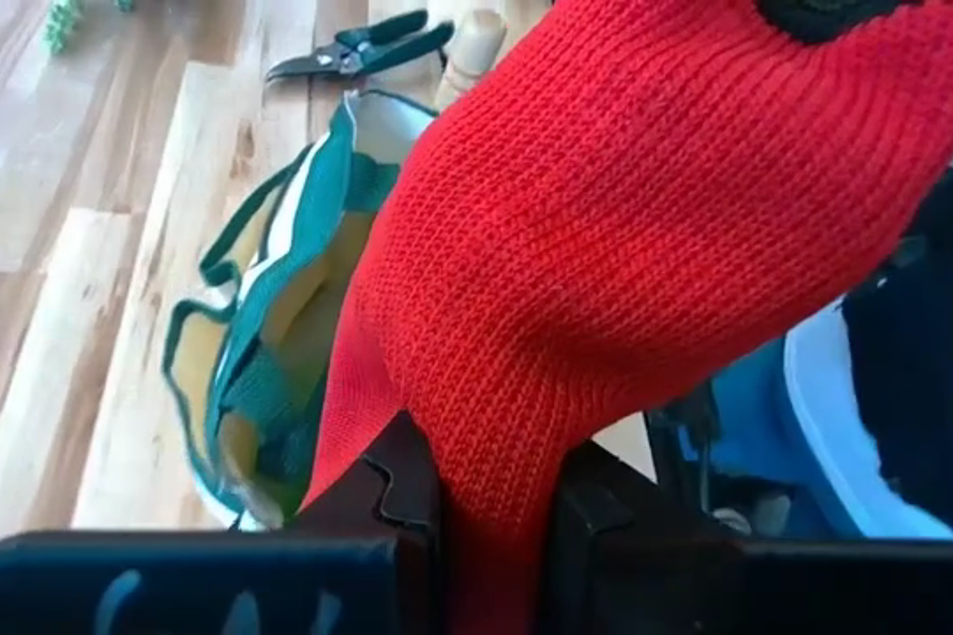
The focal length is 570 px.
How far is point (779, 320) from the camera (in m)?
0.064
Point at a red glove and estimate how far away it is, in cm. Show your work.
Location: (622, 230)
Edges: (470, 92), (745, 354)
Span in the image = √((745 - 470)² + (354 - 92)²) = 380 px
Actual span ≈ 4.6 cm
Distance = focal length · actual span / span in the image = 570 · 4.6 / 380 = 6.9 cm
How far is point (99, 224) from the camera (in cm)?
33.9
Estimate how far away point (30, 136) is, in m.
0.357
